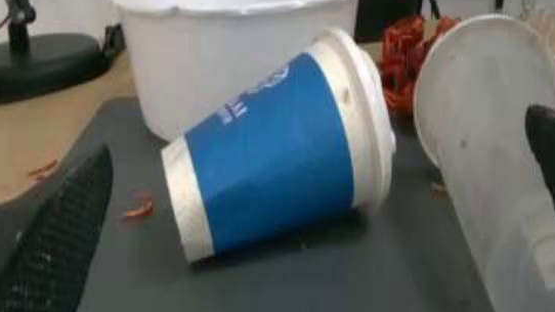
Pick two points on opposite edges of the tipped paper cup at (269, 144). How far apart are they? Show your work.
Actual size ≈ 12.3 cm
Endpoints: (164, 176), (387, 110)
Apparent size = √((387 - 164)² + (176 - 110)²) = 233 px
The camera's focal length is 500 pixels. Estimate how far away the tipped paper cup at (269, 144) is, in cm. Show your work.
Distance from the camera = focal length · actual size / apparent size = 500 · 12.3 / 233 = 26.4 cm
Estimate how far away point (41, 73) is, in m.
0.545
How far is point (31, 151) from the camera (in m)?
0.427
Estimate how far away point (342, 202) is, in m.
0.280
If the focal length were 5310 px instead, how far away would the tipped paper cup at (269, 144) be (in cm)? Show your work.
Distance from the camera = focal length · actual size / apparent size = 5310 · 12.3 / 233 = 280.3 cm
